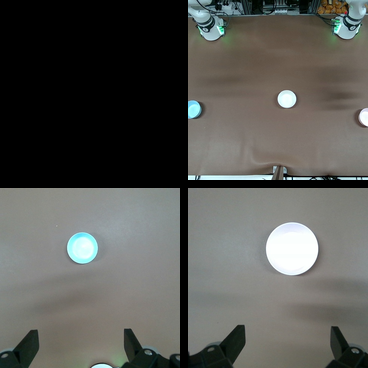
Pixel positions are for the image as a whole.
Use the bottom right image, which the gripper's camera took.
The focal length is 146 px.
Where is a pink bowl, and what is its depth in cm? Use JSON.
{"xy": [292, 249], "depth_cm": 37.2}
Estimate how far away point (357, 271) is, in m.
0.377
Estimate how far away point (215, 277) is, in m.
0.389
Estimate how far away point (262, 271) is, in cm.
38.5
